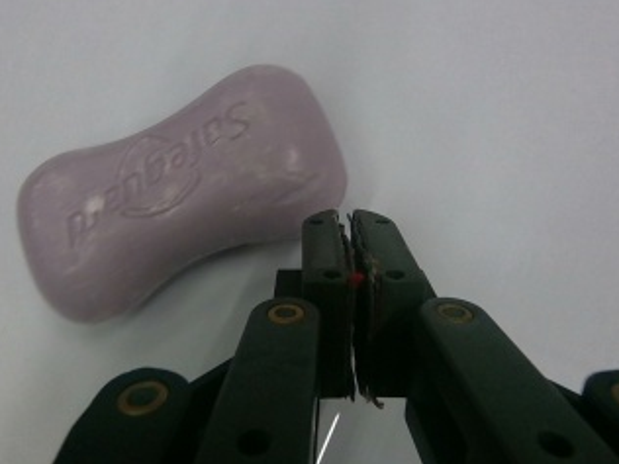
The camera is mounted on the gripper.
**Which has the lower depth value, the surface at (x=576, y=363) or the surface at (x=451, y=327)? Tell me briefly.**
Going with the surface at (x=451, y=327).

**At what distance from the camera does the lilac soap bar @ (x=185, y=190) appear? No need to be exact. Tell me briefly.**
Looks like 11 centimeters.

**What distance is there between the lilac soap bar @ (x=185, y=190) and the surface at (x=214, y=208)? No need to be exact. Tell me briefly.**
It's about 1 centimeter.

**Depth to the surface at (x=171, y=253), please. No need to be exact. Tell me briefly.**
The surface at (x=171, y=253) sits about 12 centimeters away.

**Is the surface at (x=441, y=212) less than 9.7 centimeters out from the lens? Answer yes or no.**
no

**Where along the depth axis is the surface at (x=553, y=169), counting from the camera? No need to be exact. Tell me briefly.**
The surface at (x=553, y=169) sits about 13 centimeters away.

